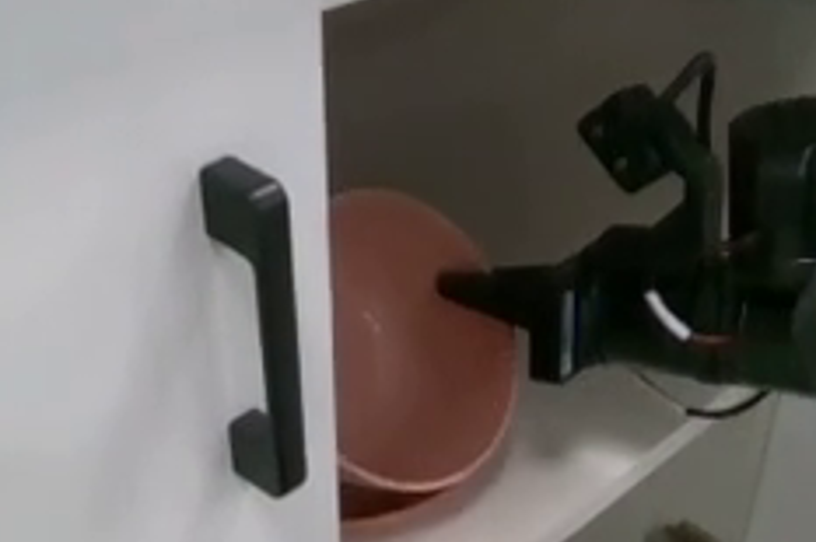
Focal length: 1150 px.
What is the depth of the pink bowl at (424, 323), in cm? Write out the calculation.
Physical size ≈ 14.8 cm
Opposite edges: (420, 205), (430, 492)
Size in the image = √((430 - 420)² + (492 - 205)²) = 287 px
Depth = focal length × physical size / size in the image = 1150 × 14.8 / 287 = 59.3 cm
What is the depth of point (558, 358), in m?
0.538
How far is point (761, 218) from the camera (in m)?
0.472
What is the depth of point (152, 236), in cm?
29.0
